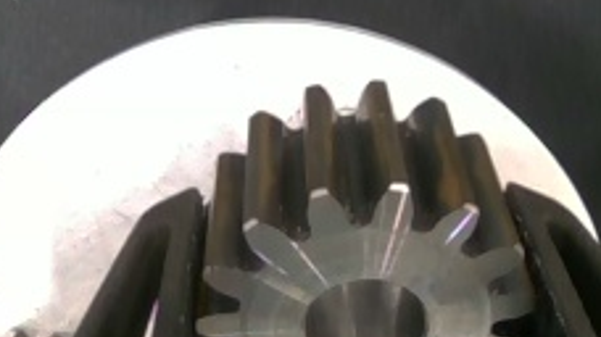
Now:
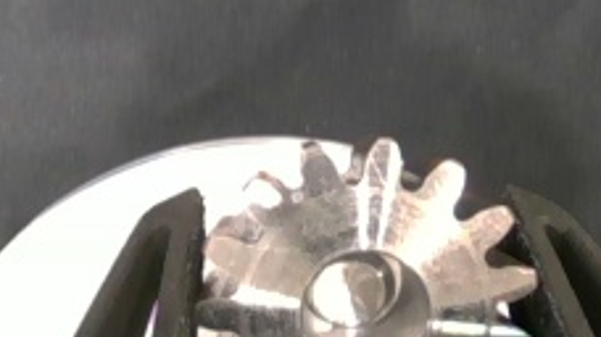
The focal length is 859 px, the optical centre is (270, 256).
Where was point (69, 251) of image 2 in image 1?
[78, 164]
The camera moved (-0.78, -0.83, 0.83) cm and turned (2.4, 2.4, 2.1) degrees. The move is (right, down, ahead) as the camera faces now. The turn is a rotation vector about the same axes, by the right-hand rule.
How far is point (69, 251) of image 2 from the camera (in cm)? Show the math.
In image 1: (78, 164)
Lens distortion: small
Without the rotation = (78, 164) rotated by (-2.4, -2.4, -2.1) degrees = (38, 207)
Disparity in y = 207 − 251 = -44 px
Pixels from centre = 207 − 256 = -49 px
Depth = (focal length × move down − pixels from centre × move ahead) ÷ disparity = (859 × (-0.83) − (-49) × 0.83) ÷ (-44) = (-712.97 − (-40.67)) ÷ (-44) = -672.3 ÷ (-44) = 15.3 cm
